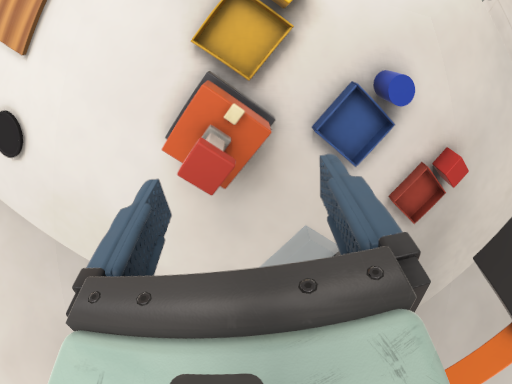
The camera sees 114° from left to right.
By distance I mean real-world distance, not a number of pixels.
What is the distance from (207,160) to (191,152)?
0.052 feet

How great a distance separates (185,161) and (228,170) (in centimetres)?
3.9

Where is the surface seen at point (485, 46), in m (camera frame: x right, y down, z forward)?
(0.399, -0.253, 0.270)

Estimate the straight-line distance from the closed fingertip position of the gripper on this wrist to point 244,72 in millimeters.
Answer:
218

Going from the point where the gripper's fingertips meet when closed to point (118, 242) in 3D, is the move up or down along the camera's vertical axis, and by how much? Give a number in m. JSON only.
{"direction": "down", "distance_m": 0.025}

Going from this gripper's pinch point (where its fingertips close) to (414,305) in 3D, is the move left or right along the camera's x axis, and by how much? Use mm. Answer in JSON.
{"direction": "right", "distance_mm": 61}

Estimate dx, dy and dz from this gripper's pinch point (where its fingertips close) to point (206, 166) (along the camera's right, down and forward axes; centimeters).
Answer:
(-3.5, -1.9, 7.2)

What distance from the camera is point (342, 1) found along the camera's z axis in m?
0.261

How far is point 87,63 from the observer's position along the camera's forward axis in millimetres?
285

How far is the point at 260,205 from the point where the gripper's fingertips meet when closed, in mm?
272

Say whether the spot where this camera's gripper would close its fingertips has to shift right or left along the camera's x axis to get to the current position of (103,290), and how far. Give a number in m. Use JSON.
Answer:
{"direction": "left", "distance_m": 0.036}

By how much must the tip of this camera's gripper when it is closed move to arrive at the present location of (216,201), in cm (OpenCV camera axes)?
(-5.5, 1.9, 26.3)

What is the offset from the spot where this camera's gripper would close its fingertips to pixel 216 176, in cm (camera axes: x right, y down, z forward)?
(-2.7, -1.1, 7.8)

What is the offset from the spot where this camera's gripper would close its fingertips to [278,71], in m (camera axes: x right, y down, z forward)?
(0.039, -0.155, 0.160)

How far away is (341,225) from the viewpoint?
0.116m

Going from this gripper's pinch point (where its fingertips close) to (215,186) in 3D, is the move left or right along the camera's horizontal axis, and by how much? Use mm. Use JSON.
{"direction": "left", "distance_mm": 28}

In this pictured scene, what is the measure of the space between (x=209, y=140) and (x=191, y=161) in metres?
0.045

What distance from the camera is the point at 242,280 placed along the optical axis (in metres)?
0.064

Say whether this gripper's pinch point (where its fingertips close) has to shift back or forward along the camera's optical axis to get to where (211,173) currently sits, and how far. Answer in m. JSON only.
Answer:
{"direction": "forward", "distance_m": 0.076}

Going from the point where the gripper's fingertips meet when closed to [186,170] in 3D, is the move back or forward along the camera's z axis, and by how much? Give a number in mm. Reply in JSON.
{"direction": "forward", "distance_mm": 74}
